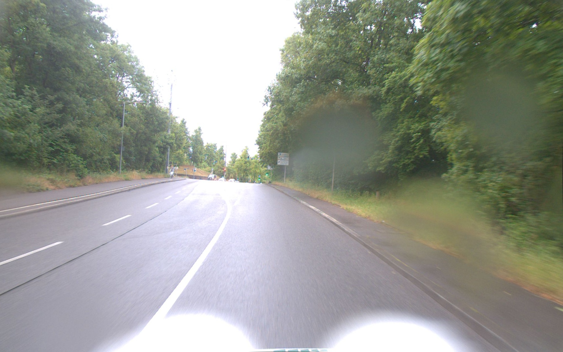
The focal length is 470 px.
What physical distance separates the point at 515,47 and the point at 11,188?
19.5m

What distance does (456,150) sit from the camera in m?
12.4

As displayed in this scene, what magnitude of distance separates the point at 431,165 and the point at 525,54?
15998 mm

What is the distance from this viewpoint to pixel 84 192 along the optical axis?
83.1ft

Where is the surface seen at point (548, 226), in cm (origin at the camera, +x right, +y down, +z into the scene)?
(475, 92, 859)

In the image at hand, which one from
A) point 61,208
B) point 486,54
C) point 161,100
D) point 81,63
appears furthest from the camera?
point 161,100

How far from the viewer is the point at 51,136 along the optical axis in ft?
90.4

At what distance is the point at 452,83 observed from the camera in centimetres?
1016

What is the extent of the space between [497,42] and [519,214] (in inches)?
126

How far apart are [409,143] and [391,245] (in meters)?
13.8

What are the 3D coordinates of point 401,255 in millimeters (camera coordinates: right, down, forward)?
(2043, 1398, 8383)

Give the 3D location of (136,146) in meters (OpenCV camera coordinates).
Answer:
(-19.08, -3.25, 60.24)

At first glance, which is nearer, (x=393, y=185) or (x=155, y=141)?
(x=393, y=185)

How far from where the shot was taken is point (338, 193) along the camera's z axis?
1091 inches

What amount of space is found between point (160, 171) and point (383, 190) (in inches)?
2291

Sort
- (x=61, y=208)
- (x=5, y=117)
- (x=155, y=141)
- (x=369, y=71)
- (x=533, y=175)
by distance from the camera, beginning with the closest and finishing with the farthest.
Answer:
(x=533, y=175)
(x=61, y=208)
(x=5, y=117)
(x=369, y=71)
(x=155, y=141)

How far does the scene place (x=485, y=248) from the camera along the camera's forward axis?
25.5 ft

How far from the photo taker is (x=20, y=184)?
21.6 meters

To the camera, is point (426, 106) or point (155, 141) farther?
point (155, 141)

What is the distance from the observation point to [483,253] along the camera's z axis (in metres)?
8.05

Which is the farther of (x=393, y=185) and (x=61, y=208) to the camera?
(x=393, y=185)

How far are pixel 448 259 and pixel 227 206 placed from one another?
12.9m

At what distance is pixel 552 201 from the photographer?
896cm
